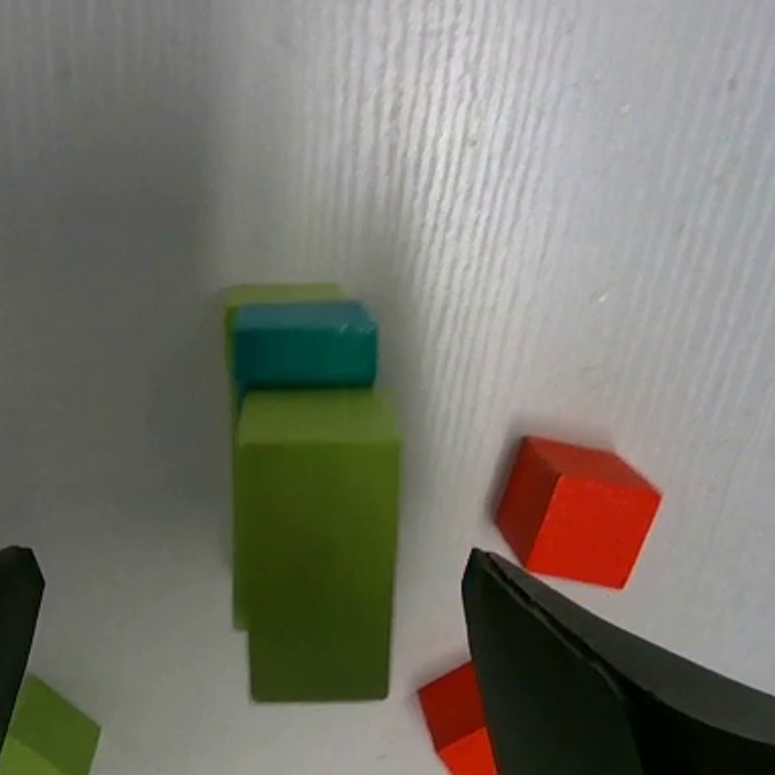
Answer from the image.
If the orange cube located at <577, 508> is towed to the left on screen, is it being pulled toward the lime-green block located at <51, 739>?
yes
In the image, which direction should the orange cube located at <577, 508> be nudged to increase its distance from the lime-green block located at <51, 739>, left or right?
right
